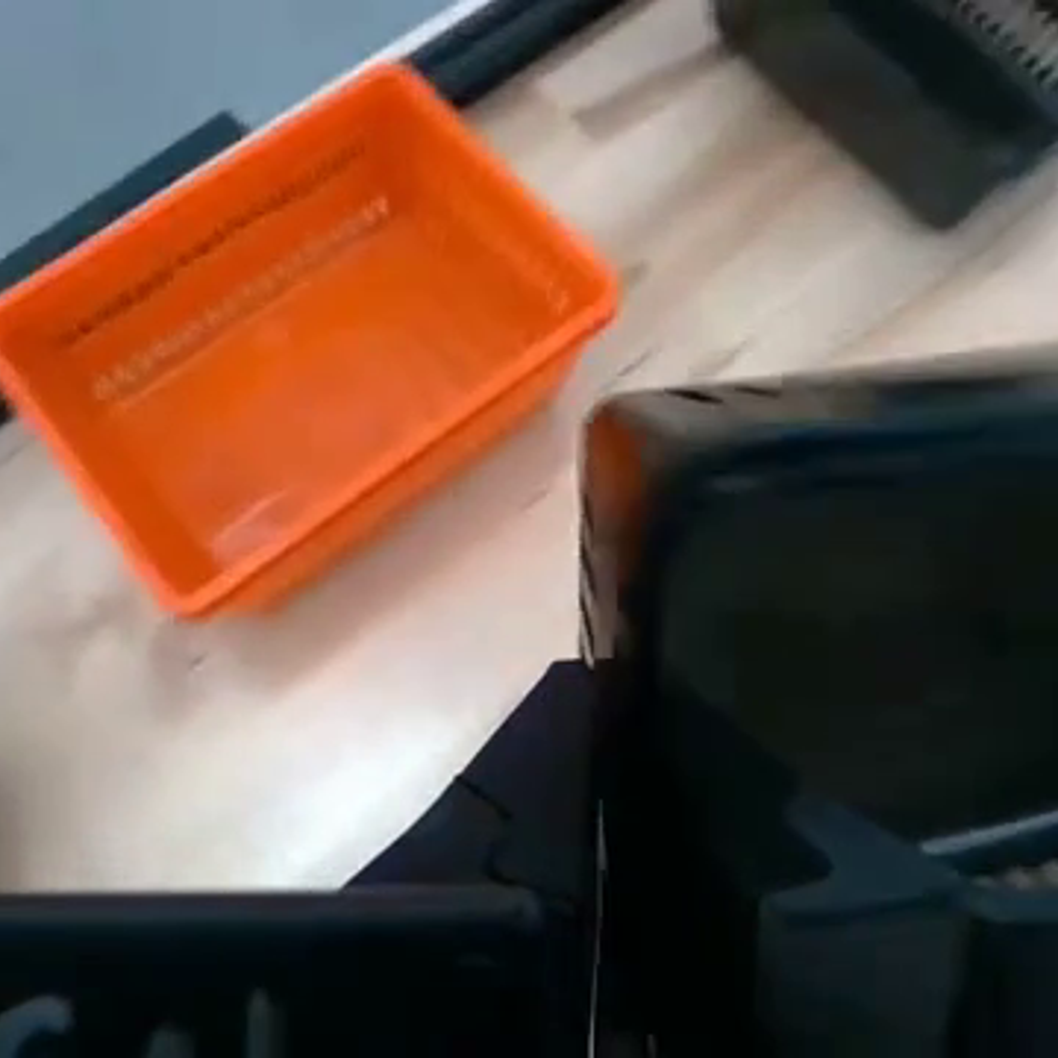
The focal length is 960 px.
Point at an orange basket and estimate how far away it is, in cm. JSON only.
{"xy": [301, 336], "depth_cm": 32.9}
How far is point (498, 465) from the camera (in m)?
0.321
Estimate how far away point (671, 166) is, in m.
0.364
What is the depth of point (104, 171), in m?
1.360
